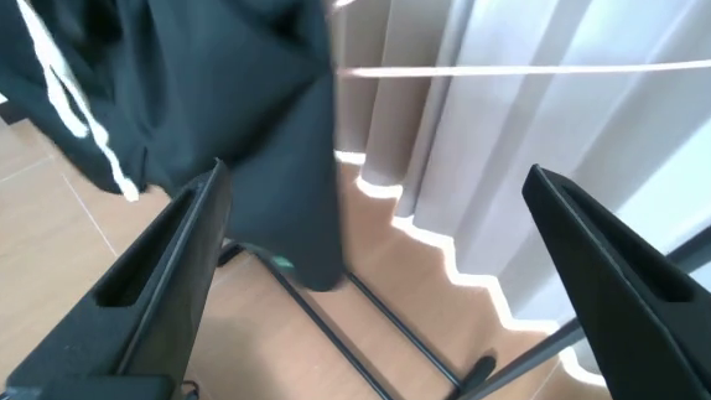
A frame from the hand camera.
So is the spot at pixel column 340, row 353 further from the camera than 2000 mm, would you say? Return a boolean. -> False
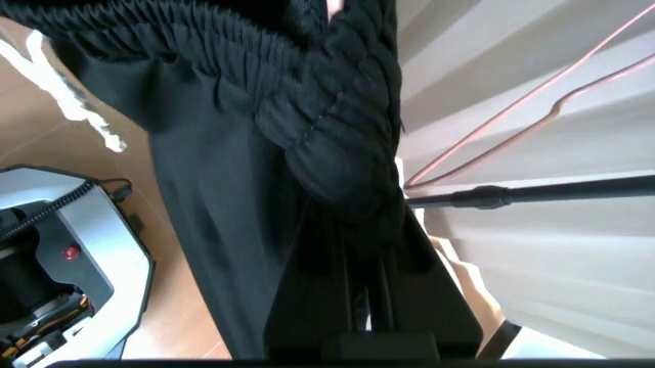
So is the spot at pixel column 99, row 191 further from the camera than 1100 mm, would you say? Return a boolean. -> False
